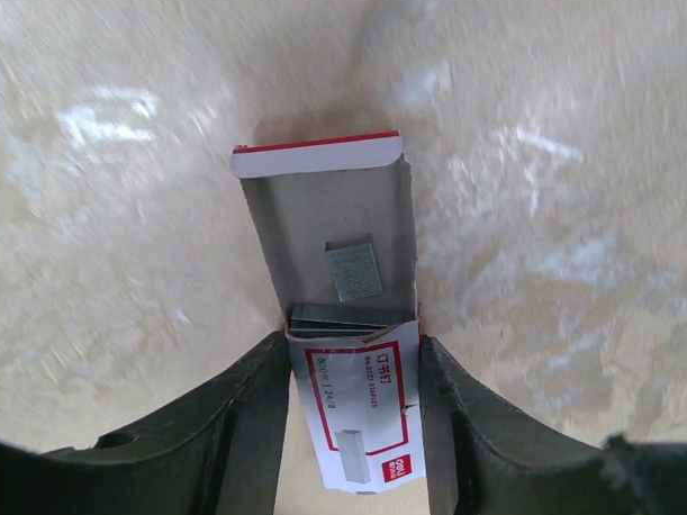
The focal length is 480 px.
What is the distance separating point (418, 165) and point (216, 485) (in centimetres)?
8.6

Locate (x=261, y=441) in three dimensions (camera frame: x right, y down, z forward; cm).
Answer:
(-1.7, 3.9, 10.4)

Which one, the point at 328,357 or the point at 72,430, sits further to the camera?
the point at 72,430

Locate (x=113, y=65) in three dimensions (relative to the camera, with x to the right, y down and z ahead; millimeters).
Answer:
(-52, -43, 114)

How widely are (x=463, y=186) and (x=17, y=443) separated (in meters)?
0.173

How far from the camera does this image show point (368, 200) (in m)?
0.124

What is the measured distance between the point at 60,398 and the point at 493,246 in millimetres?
146

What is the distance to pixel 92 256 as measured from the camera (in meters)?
0.138

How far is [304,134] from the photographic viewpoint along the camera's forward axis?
4.74 inches

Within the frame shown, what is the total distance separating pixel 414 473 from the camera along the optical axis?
0.159m

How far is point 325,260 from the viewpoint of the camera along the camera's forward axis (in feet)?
0.437

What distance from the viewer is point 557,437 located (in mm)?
73

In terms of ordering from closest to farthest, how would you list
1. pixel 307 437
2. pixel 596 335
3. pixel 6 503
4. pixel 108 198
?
pixel 6 503 → pixel 108 198 → pixel 596 335 → pixel 307 437

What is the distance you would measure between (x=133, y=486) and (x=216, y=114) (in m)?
0.089

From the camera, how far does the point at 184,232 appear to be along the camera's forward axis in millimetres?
134

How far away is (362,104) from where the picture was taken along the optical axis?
0.383 feet

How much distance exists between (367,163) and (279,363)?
57 mm

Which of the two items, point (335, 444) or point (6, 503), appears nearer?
point (6, 503)

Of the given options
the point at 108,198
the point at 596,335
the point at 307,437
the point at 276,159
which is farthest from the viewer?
the point at 307,437

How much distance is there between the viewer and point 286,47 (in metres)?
0.111

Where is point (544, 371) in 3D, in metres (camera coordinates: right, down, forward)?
(0.068, 0.039, 0.158)

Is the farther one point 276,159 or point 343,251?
point 343,251

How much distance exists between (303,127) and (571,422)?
0.461ft
